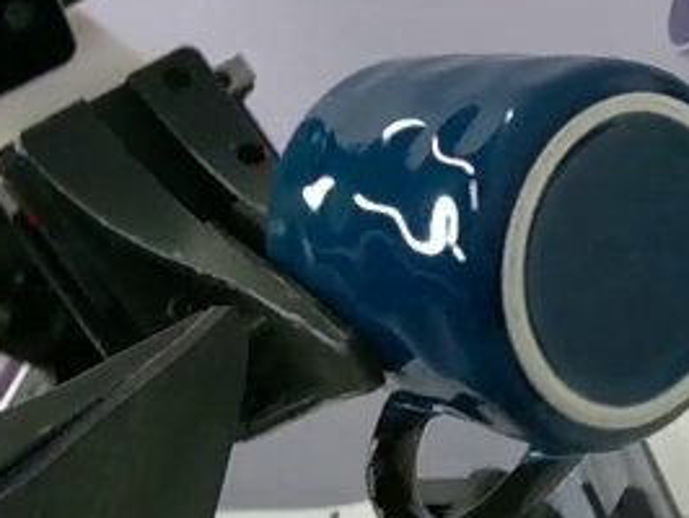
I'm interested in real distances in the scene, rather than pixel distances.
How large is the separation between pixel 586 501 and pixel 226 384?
1.968 ft

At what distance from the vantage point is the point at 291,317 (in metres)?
0.231

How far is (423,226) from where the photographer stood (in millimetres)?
194

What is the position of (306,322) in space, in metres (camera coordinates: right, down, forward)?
(-0.007, 0.014, 0.228)

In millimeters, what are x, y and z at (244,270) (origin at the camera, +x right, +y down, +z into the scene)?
(-22, 2, 246)

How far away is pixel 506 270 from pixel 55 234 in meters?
0.137

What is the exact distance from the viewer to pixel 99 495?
0.109m

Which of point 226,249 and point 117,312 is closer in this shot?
point 226,249

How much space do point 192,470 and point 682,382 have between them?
0.350 feet

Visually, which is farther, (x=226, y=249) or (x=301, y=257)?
(x=226, y=249)

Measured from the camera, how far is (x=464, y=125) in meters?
0.194

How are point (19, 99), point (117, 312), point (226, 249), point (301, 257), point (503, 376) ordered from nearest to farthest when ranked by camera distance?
point (503, 376) → point (301, 257) → point (226, 249) → point (117, 312) → point (19, 99)

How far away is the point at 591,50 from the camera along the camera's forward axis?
2.397ft

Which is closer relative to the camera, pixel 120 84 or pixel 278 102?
pixel 120 84

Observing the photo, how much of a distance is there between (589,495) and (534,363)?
0.543 metres

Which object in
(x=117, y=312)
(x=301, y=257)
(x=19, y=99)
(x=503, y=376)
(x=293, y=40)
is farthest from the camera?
(x=293, y=40)

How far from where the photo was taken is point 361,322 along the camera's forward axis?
21.9 centimetres

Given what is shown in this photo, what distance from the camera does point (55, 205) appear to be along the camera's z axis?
0.881 ft

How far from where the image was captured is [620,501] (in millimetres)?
639

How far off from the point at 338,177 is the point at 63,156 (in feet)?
0.275

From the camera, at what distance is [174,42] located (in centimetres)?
74.7

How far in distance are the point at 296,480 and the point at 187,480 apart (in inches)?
29.78

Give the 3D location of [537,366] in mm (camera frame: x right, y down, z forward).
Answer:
(35, 20, 186)
